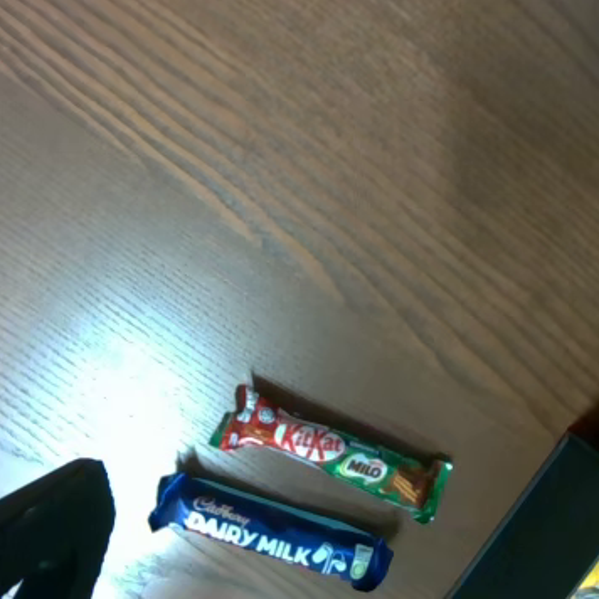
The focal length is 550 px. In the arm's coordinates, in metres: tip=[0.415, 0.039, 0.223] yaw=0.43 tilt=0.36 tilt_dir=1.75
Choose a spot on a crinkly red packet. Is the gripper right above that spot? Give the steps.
Crinkly red packet: at (389, 473)
Going straight down, the gripper lands at: (318, 312)
Gap right in the picture ~ 0.040 m
Gap up in the picture ~ -0.091 m
Picture right, in the arm's axes = (cos(yaw), sin(yaw)) = (cos(0.43), sin(0.43)) = (0.909, 0.417)
Picture up, in the arm's axes = (-sin(yaw), cos(yaw)) = (-0.417, 0.909)
Move = gap right * picture right + gap up * picture up = 0.040 * (0.909, 0.417) + (-0.091) * (-0.417, 0.909) = (0.074, -0.066) m
Target = tip + move = (0.415, 0.039) + (0.074, -0.066) = (0.489, -0.027) m
Length of the move = sqrt(0.074**2 + (-0.066)**2) = 0.099 m
Lined up (within 0.02 m)? 0.099 >= 0.02, so no
